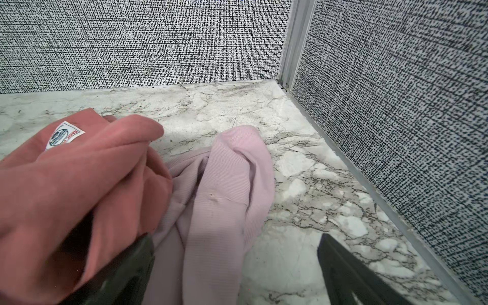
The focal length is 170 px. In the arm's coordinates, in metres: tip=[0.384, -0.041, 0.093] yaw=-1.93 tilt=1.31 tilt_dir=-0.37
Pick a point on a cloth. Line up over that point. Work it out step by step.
Cloth: at (104, 174)
Where the gripper would land: (231, 283)
Offset right in the picture: about -0.056 m
Offset up in the picture: about 0.010 m
Picture right, in the arm's axes = (cos(yaw), sin(yaw)) = (cos(-1.93), sin(-1.93)) = (-0.352, -0.936)
Picture up, in the arm's axes = (-sin(yaw), cos(yaw)) = (0.936, -0.352)
Move = offset right * picture right + offset up * picture up = -0.056 * (-0.352, -0.936) + 0.010 * (0.936, -0.352) = (0.029, 0.049) m
New position = tip + move = (0.384, -0.041) + (0.029, 0.049) = (0.413, 0.008) m
Length of the move = sqrt(0.029^2 + 0.049^2) = 0.057 m
Already lined up (within 0.02 m)? 0.057 >= 0.02, so no
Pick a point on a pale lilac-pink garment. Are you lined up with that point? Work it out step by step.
Pale lilac-pink garment: at (221, 201)
Where the gripper would land: (231, 283)
Offset right in the picture: about -0.011 m
Offset up in the picture: about 0.047 m
Picture right, in the arm's axes = (cos(yaw), sin(yaw)) = (cos(-1.93), sin(-1.93)) = (-0.352, -0.936)
Picture up, in the arm's axes = (-sin(yaw), cos(yaw)) = (0.936, -0.352)
Move = offset right * picture right + offset up * picture up = -0.011 * (-0.352, -0.936) + 0.047 * (0.936, -0.352) = (0.048, -0.006) m
New position = tip + move = (0.384, -0.041) + (0.048, -0.006) = (0.432, -0.047) m
Length of the move = sqrt(0.048^2 + (-0.006)^2) = 0.048 m
Lined up (within 0.02 m)? 0.048 >= 0.02, so no
